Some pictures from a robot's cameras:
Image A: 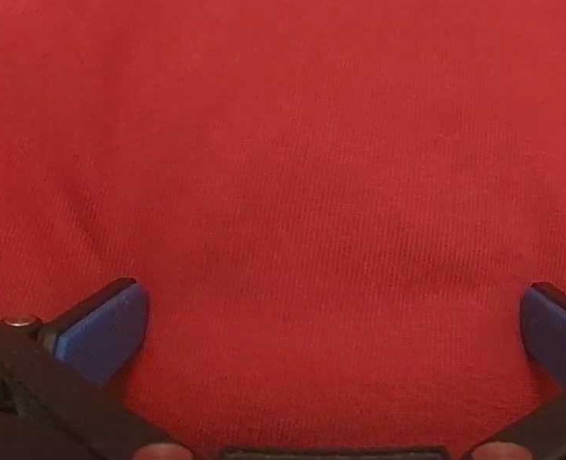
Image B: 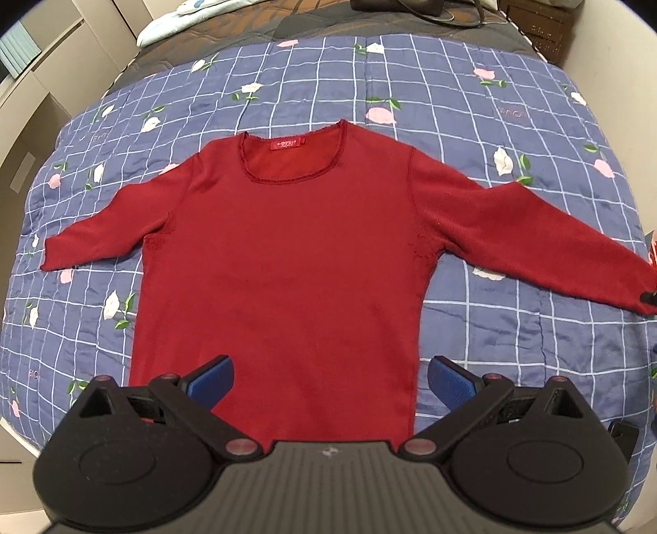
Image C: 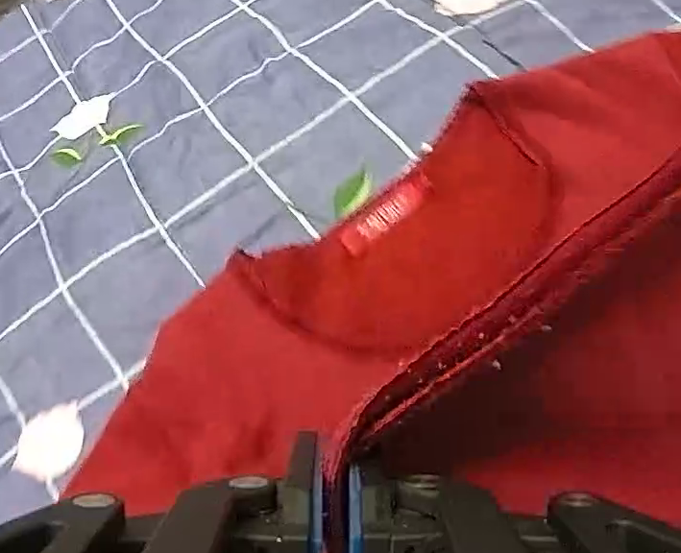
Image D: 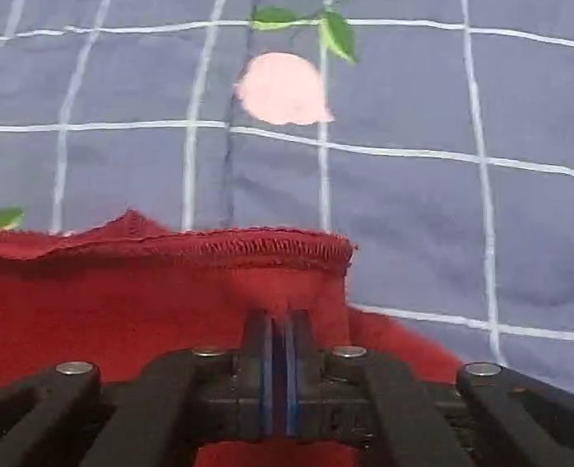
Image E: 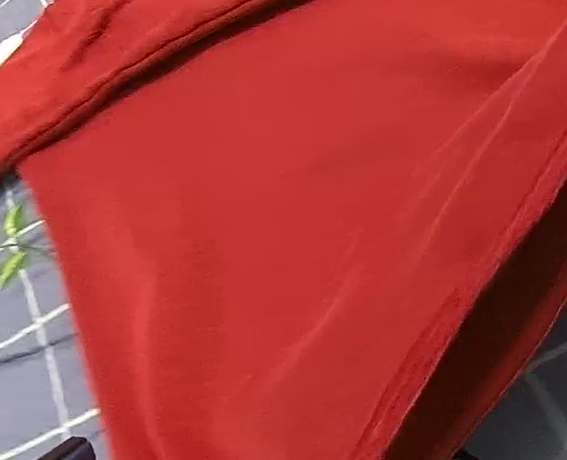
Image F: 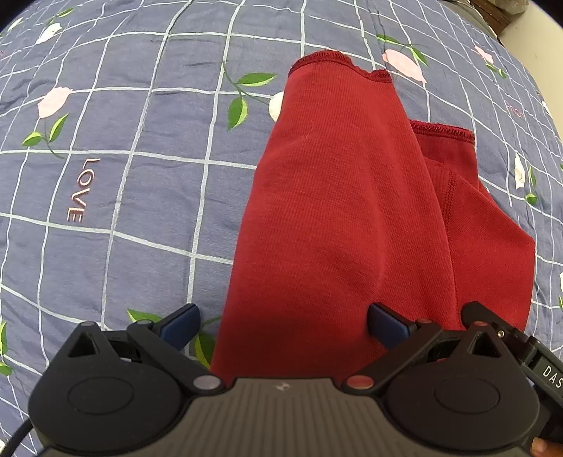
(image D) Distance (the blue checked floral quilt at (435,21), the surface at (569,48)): 67 mm
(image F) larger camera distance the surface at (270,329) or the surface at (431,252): the surface at (431,252)
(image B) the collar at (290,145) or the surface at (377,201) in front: the surface at (377,201)
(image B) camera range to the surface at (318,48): 520 mm
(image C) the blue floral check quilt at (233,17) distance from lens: 482 mm
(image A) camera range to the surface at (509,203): 151 mm
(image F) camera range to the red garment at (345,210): 123 mm
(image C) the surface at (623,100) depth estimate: 367 mm
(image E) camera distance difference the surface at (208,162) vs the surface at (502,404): 99 mm
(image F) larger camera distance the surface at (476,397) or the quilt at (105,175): the quilt at (105,175)
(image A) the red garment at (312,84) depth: 165 mm
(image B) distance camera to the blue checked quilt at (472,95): 431 mm
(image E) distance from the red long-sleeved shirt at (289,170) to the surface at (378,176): 44 mm
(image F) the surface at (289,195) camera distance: 123 mm
